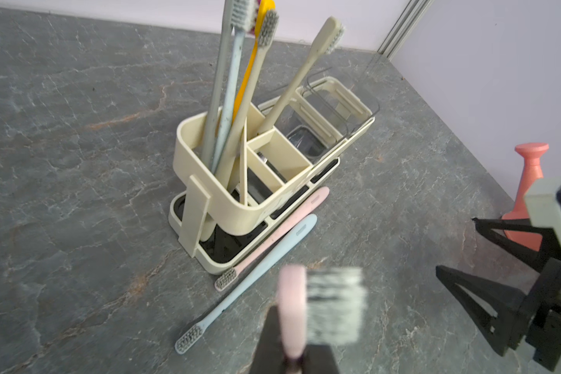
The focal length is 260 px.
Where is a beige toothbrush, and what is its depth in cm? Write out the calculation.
Position in the image: (327, 38)
Opposite edges: (271, 128), (338, 21)
Size in the image = sqrt((338 - 271)^2 + (128 - 21)^2) = 126 px
Actual size: about 8.5 cm
Depth = focal length * actual size / size in the image = 260 * 8.5 / 126 = 17.5 cm
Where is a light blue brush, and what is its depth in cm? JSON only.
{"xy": [304, 226], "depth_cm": 29.6}
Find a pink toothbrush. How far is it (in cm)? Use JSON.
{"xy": [224, 281], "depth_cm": 23.1}
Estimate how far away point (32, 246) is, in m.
0.20
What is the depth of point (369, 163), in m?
0.43
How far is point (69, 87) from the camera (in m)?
0.29
